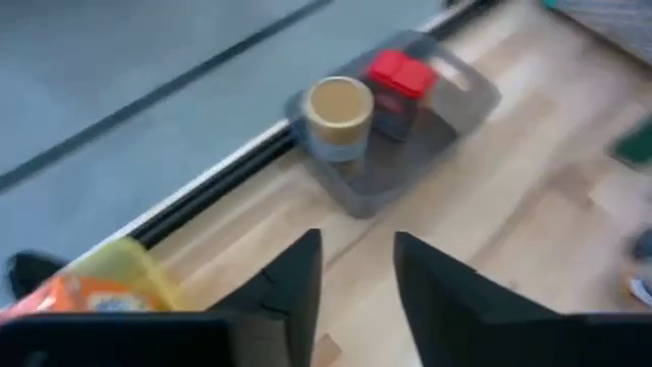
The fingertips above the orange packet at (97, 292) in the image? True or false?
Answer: True.
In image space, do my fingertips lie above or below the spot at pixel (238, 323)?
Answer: Above.
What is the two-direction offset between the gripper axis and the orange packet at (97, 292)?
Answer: Left by 183 mm, then down by 101 mm.
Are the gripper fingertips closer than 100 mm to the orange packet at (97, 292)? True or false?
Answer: False.
